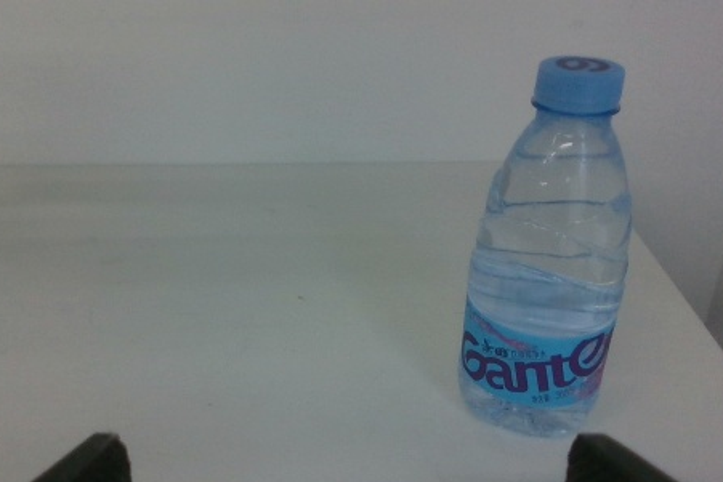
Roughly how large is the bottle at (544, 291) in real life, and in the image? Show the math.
Real size ≈ 16.7 cm
Edges: (524, 432), (578, 56)
Apparent size = √((578 − 524)² + (432 − 56)²) = 380 px
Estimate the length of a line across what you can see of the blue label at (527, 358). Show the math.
Real size ≈ 6.0 cm
Edges: (462, 347), (601, 371)
Apparent size = √((601 − 462)² + (371 − 347)²) = 141 px
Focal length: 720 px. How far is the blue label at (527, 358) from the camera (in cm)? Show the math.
Distance from the camera = focal length × real size / apparent size = 720 × 6.0 / 141 = 30.6 cm
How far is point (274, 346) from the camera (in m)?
0.405
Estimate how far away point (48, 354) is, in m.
0.398
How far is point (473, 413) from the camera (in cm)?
35.7
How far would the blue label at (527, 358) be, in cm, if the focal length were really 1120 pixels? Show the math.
Distance from the camera = focal length × real size / apparent size = 1120 × 6.0 / 141 = 47.7 cm
